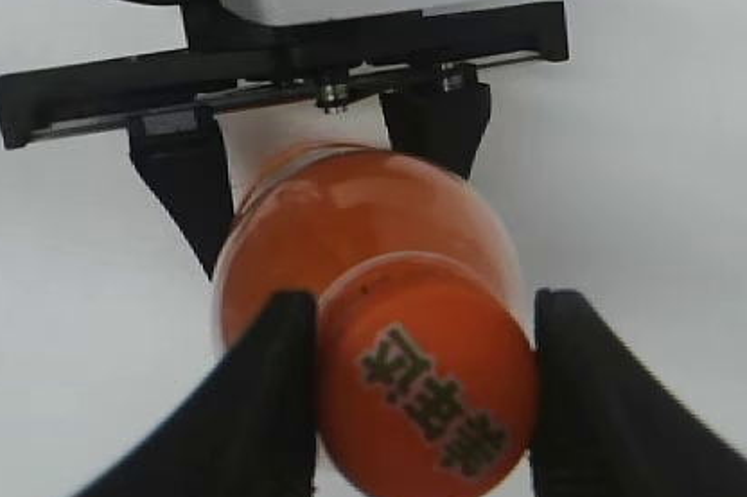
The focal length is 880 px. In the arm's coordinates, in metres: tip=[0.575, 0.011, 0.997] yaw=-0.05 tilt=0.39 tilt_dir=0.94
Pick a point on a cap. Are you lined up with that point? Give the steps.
Cap: pixel (428, 399)
Where the gripper would land: (428, 359)
Gap right in the picture ~ -0.004 m
Gap up in the picture ~ 0.000 m
Picture right, in the arm's axes = (cos(yaw), sin(yaw)) = (cos(-0.05), sin(-0.05)) = (0.999, -0.050)
Picture up, in the arm's axes = (-sin(yaw), cos(yaw)) = (0.050, 0.999)
Move = gap right * picture right + gap up * picture up = -0.004 * (0.999, -0.050) + 0.000 * (0.050, 0.999) = (-0.004, 0.000) m
Goal = tip + move = (0.575, 0.011) + (-0.004, 0.000) = (0.571, 0.011) m
Distance to move = sqrt((-0.004)**2 + 0.000**2) = 0.004 m
Lined up (within 0.02 m)? 0.004 < 0.02, so yes
